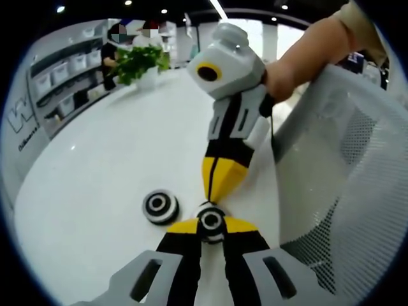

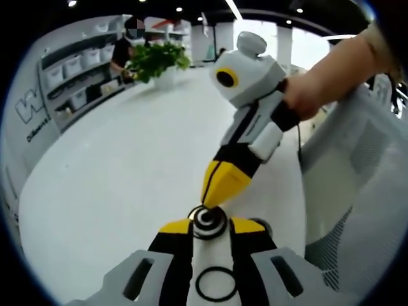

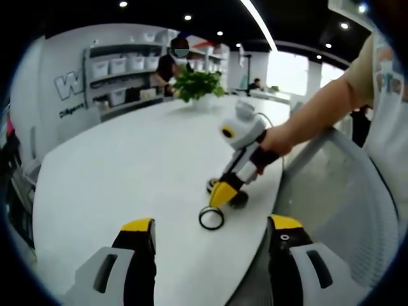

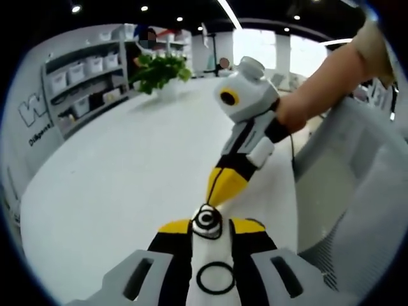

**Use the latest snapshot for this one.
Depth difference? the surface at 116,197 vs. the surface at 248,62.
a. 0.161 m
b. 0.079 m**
b.

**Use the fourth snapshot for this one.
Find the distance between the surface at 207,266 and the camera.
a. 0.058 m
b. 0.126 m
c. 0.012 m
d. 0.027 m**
b.

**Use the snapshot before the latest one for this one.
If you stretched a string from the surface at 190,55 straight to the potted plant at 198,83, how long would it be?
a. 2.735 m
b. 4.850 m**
a.

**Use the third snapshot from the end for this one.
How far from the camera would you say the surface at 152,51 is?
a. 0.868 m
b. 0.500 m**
b.

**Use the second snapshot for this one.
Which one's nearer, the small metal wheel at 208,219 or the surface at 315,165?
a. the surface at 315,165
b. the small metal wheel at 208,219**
b.

